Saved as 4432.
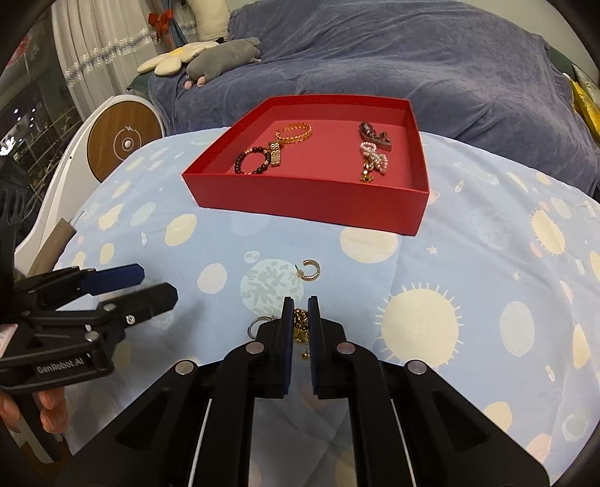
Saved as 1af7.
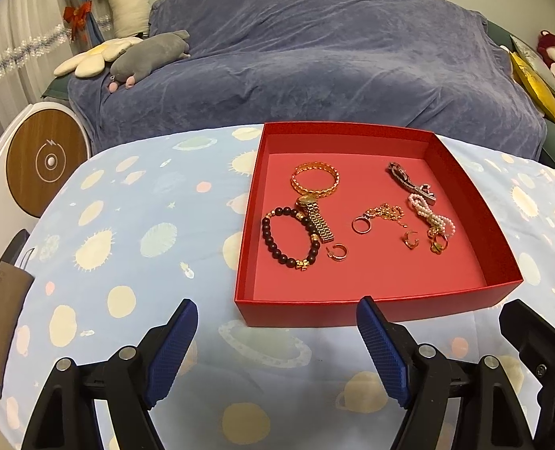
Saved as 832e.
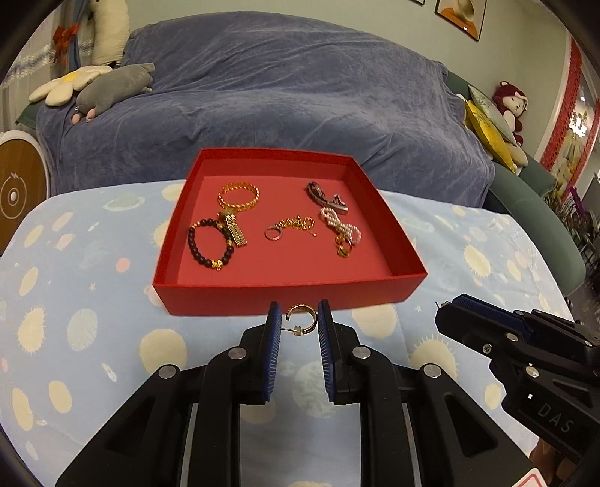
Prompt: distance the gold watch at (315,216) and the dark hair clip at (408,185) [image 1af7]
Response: around 13.0cm

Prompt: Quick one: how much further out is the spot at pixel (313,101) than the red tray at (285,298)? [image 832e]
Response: around 58.5cm

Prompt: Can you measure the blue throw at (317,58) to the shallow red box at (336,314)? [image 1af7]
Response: around 90.0cm

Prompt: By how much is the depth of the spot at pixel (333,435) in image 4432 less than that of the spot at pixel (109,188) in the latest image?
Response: 17.8cm

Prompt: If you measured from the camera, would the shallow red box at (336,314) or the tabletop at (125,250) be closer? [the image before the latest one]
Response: the shallow red box

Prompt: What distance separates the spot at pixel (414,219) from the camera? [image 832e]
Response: around 34.0cm

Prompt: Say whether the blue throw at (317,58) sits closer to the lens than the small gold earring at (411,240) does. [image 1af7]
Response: no

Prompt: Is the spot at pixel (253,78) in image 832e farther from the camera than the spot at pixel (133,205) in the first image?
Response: yes

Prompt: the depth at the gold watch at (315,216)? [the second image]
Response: around 24.9cm

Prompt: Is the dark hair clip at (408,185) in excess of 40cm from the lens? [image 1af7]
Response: no

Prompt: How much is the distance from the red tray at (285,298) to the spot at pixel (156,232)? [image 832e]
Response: around 18.4cm

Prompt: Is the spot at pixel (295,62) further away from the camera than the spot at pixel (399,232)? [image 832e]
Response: yes

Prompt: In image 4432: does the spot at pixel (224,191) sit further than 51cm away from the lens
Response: no

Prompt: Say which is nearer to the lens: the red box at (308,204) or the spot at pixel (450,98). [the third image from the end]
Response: the red box at (308,204)

